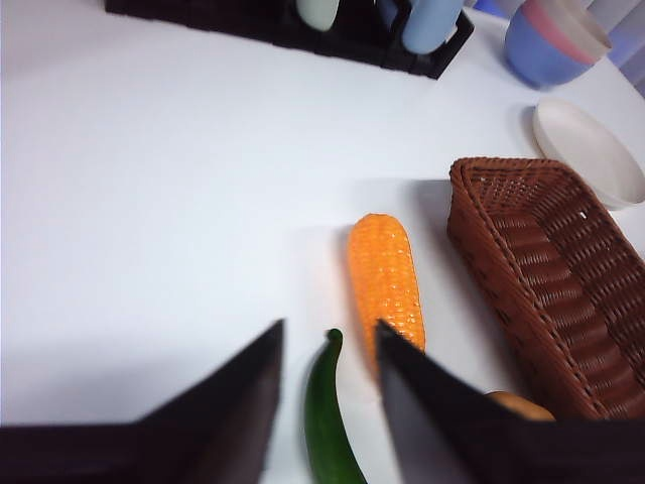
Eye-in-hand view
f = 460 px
Operator: Measure the sideways offset of the brown woven wicker basket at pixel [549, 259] from the jaws. Answer in cm.
Robot: right: 21.7 centimetres
Operator: Is the glossy dark green curved cucumber less than 10 centimetres from where the fingers end? Return a boolean.
Robot: false
Operator: Looking at this frame, should the TCP go left to align with the bumpy orange corn? Return a boolean.
Robot: false
Operator: Going 60 centimetres along the direction the fingers point: short of the brown woven wicker basket still? Return a boolean.
Robot: false
Operator: If we only count the gripper's forward direction, how far is the bumpy orange corn from the fingertips? Answer in cm.
Robot: 18.4 centimetres
